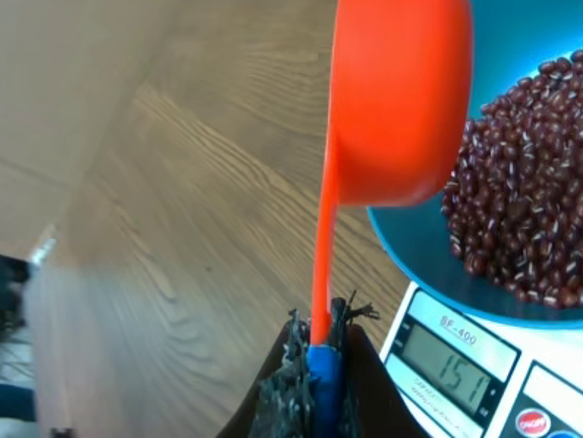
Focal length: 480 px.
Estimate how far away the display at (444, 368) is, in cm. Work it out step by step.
Physical span ~ 4.9 cm
Endpoints: (407, 341), (483, 396)
Span in the image = sqrt((483 - 407)**2 + (396 - 341)**2) = 94 px
Depth = focal length * physical span / span in the image = 480 * 4.9 / 94 = 25.0 cm
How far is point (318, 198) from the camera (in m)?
0.390
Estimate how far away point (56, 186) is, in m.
0.814
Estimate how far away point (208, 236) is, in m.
0.481
